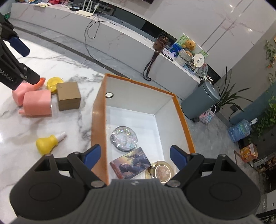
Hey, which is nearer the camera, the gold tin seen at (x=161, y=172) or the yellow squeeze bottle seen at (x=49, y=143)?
the yellow squeeze bottle
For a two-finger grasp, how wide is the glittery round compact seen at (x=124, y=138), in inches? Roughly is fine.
3 inches
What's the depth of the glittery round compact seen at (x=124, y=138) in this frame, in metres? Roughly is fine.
0.33 metres
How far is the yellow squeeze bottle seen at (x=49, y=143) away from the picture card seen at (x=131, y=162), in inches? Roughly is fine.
7 inches
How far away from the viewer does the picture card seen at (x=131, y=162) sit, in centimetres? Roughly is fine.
29 centimetres
